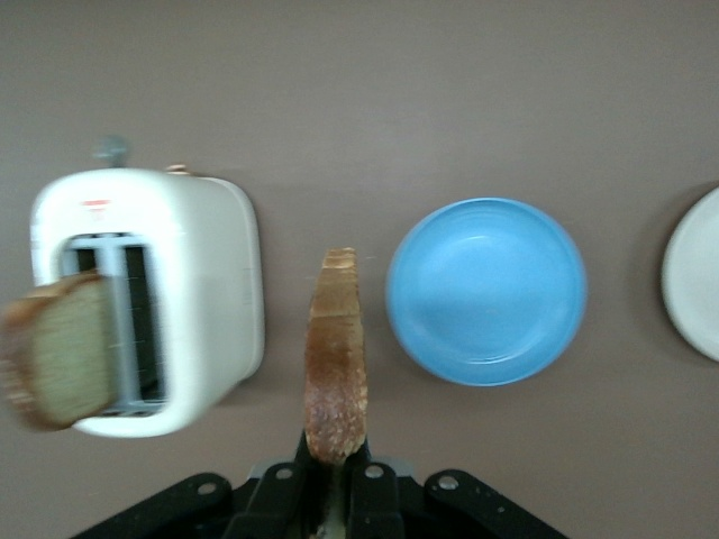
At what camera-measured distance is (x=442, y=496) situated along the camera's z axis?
10.5 centimetres

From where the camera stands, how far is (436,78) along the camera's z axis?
448mm

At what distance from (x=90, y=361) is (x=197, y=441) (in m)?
0.240

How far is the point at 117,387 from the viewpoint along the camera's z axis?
0.355 m

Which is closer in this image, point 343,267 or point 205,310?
point 343,267

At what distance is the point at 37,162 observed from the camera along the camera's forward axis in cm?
50.0

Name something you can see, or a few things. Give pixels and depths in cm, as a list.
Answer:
- toaster (191, 303): 34.4 cm
- bread slice (336, 359): 13.4 cm
- beige plate (695, 275): 44.1 cm
- blue plate (487, 290): 46.5 cm

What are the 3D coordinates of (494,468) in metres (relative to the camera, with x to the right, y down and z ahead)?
(0.151, 0.223, 0.496)

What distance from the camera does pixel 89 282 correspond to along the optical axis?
0.332 m

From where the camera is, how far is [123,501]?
1.795 feet

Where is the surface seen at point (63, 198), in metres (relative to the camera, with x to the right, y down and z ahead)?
(-0.232, -0.059, 0.334)

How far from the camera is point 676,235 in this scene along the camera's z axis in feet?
1.441

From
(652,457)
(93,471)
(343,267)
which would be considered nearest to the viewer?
(343,267)

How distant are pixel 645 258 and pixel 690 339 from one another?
0.305 feet

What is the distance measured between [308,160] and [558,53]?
0.277 metres

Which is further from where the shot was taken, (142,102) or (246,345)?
(142,102)

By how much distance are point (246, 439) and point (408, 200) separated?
1.114 feet

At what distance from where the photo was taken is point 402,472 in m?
0.136
